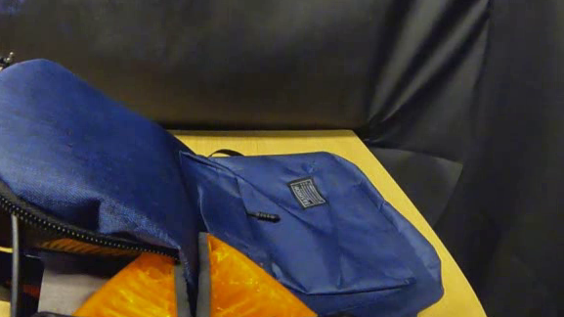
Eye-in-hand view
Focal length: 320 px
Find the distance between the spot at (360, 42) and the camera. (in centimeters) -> Close to 49.8 centimeters.
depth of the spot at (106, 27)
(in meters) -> About 0.379 meters from the camera.
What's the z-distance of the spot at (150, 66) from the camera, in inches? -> I'd say 17.3 inches.
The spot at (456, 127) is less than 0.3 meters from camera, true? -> no
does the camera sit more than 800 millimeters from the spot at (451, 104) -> no
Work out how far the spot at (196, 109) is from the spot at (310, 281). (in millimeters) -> It comes to 375 millimeters.
